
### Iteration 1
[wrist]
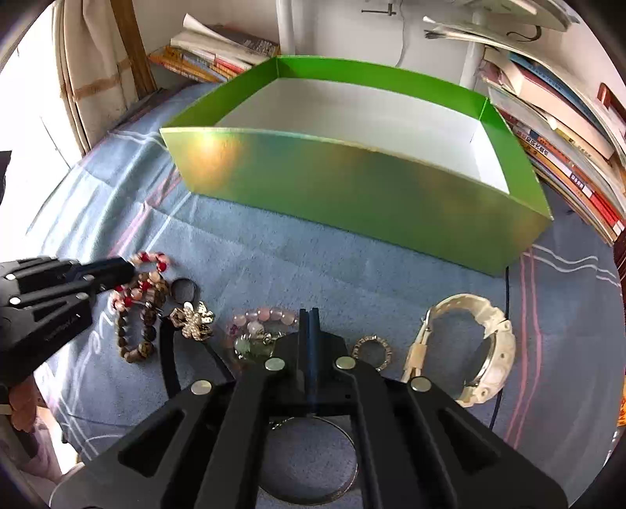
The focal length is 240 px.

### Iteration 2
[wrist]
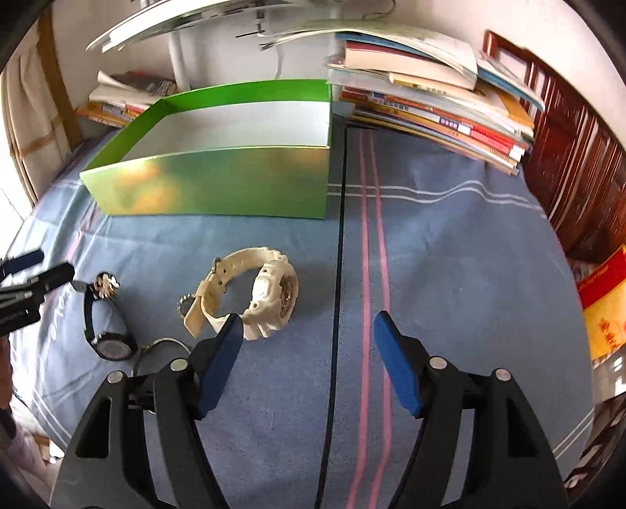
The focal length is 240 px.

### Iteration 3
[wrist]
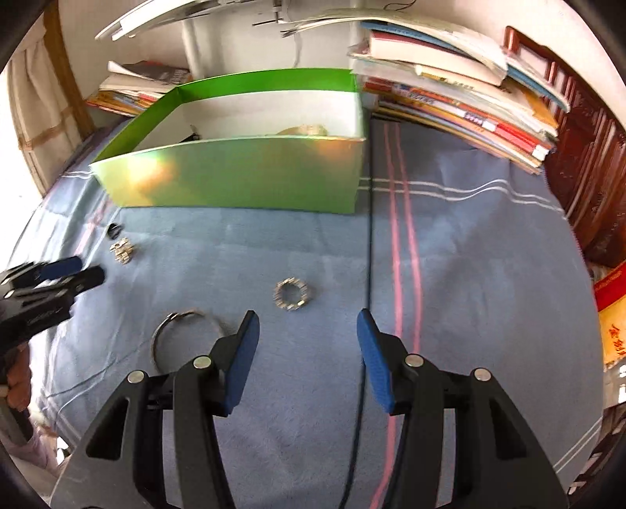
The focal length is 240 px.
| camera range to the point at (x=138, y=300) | 16.0 centimeters |
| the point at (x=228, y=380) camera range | 6.8 centimeters |
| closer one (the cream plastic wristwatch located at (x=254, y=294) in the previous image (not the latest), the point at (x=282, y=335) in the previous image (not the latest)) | the cream plastic wristwatch located at (x=254, y=294) in the previous image (not the latest) |
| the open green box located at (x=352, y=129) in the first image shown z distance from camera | 23.9 centimeters |
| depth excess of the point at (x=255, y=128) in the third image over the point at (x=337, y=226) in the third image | 9.3 centimeters |
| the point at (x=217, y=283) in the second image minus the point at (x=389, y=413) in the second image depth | 3.7 centimeters |
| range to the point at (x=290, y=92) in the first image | 27.0 centimeters |
